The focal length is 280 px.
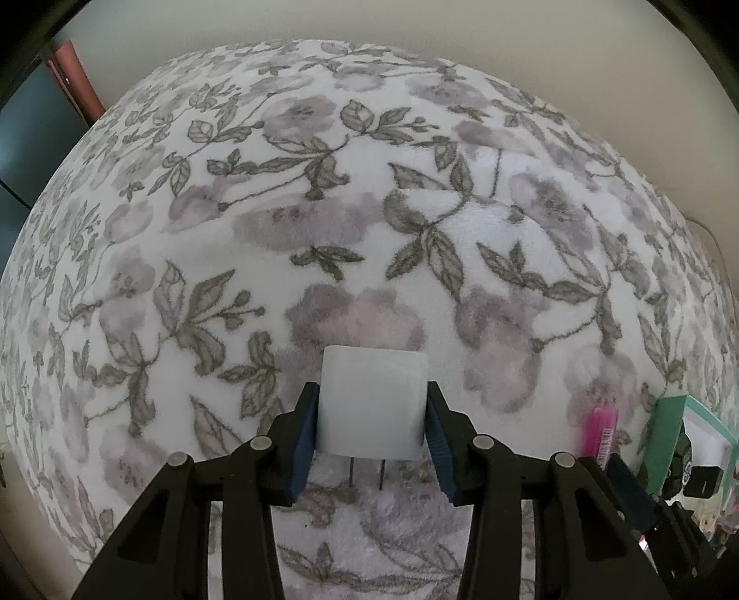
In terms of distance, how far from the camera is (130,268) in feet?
0.473

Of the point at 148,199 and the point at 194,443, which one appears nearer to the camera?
the point at 194,443

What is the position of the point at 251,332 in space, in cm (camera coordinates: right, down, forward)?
(-6.0, 0.8, 13.7)

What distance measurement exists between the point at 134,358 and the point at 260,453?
130 mm

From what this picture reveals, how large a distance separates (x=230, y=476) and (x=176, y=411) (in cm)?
9.5

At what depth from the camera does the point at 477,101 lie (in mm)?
195

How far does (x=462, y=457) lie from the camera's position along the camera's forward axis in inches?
2.84

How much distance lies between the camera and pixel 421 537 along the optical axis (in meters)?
0.110

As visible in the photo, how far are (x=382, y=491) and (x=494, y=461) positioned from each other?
72 millimetres

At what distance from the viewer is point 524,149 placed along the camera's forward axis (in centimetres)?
17.7

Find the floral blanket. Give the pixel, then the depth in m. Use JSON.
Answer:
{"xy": [324, 208], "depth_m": 0.140}

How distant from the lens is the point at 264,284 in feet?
0.471

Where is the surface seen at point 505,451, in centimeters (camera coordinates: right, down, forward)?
(4.0, 4.0, 7.0)

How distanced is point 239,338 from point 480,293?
128 millimetres

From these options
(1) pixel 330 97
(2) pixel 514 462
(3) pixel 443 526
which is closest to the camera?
(2) pixel 514 462

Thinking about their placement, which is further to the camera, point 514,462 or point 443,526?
point 443,526

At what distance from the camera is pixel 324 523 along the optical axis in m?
0.112

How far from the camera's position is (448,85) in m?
0.202

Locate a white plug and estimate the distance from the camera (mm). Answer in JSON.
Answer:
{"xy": [373, 402], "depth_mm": 103}
